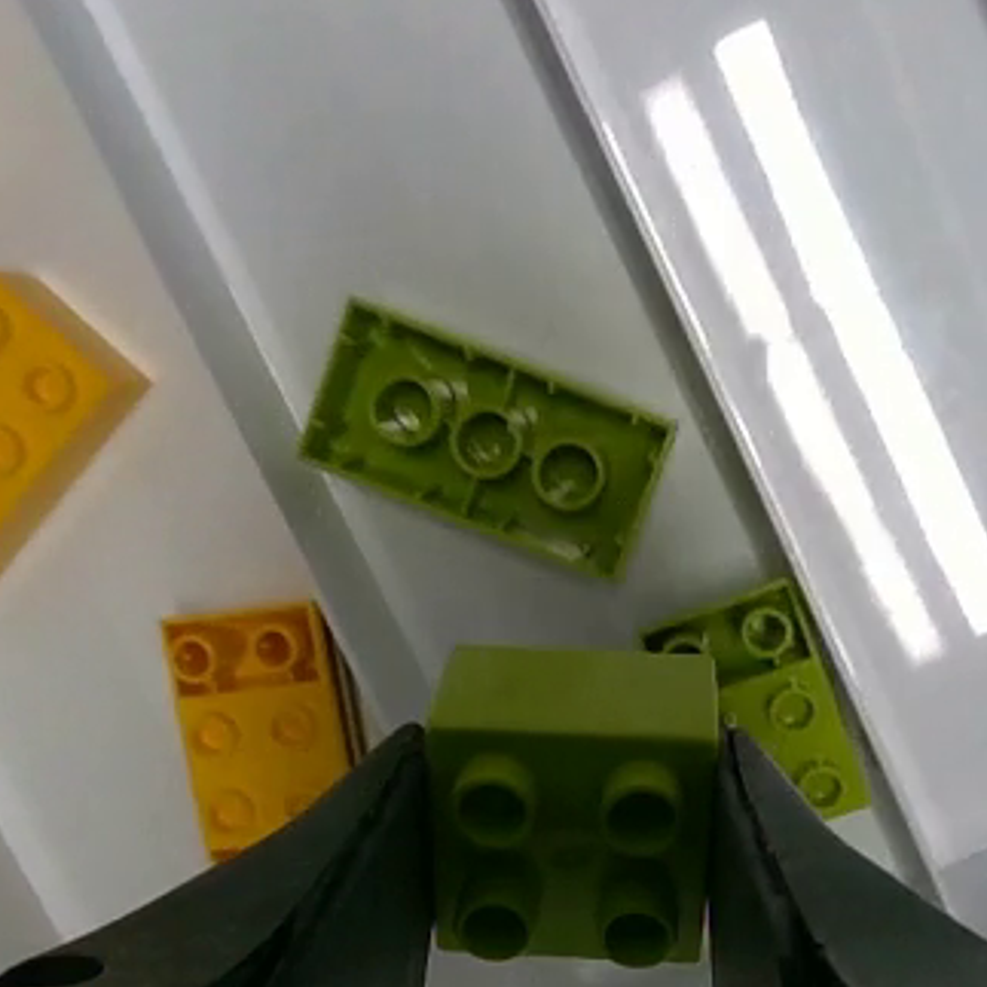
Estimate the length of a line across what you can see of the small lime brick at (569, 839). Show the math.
True size: about 3.6 cm
Opposite edges: (564, 958), (577, 653)
Apparent size = sqrt((577 - 564)^2 + (958 - 653)^2) = 305 px
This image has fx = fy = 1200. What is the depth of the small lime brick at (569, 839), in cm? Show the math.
Depth = focal length * true size / apparent size = 1200 * 3.6 / 305 = 14.2 cm
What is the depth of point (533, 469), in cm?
21.8
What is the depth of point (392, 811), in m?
0.114
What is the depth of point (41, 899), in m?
0.264
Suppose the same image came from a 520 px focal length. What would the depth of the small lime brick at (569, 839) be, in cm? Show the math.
Depth = focal length * true size / apparent size = 520 * 3.6 / 305 = 6.1 cm
